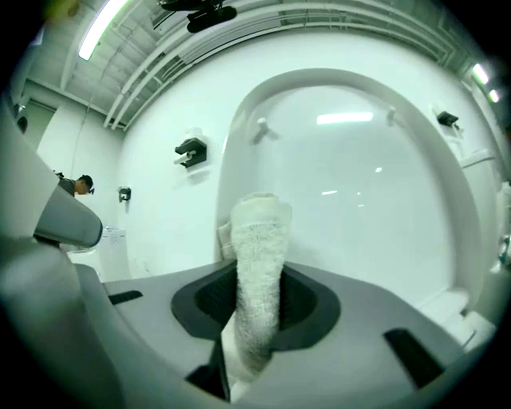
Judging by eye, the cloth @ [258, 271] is 8.0 cm from the camera.
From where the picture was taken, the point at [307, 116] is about 17.6 cm away.
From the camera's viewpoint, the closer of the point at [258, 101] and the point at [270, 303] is the point at [270, 303].
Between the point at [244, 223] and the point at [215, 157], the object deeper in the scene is the point at [215, 157].
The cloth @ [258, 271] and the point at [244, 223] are 3.7 cm apart.
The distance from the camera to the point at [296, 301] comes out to 6.3 cm.
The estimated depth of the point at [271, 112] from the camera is 20.1 cm.
